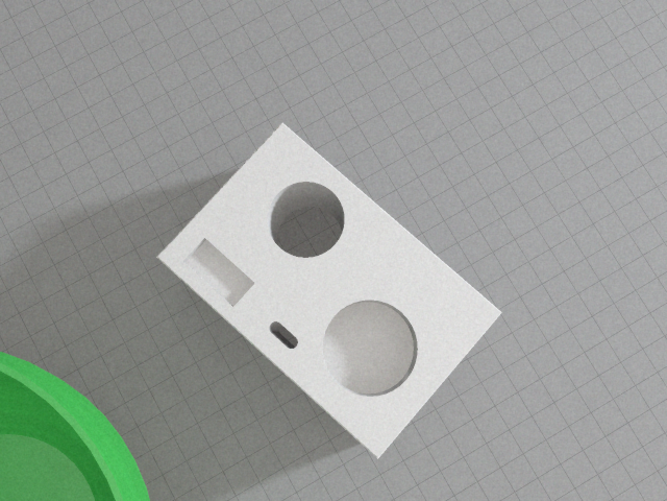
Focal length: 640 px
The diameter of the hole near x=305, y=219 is 0.030 m.
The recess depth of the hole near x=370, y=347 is 0.012 m.
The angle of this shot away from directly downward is 8°.
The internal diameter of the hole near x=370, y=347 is 0.036 m.
